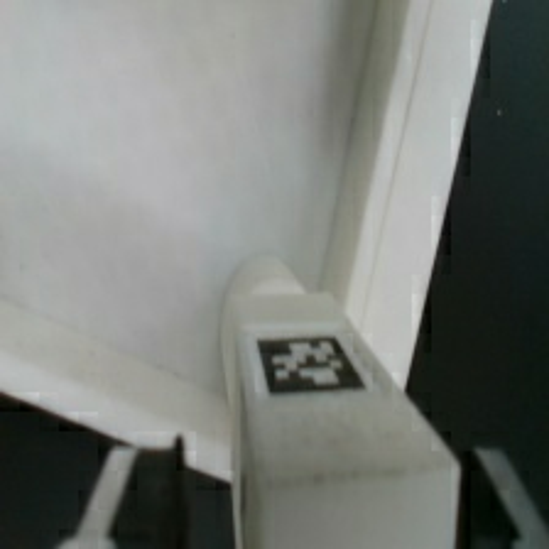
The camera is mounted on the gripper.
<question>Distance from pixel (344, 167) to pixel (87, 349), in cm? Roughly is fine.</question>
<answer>About 10 cm.</answer>
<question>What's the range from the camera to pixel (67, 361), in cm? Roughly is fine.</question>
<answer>Estimated at 12 cm.</answer>
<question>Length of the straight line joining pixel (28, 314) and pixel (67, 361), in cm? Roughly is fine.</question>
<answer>~2 cm</answer>
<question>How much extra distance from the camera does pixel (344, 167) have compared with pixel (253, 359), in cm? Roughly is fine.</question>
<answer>The gap is 6 cm.</answer>
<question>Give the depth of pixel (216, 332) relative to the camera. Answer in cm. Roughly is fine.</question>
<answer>14 cm.</answer>
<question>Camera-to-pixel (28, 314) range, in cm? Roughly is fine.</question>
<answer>Looks like 13 cm.</answer>
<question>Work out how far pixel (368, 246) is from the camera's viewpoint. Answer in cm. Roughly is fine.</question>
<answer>Approximately 13 cm.</answer>
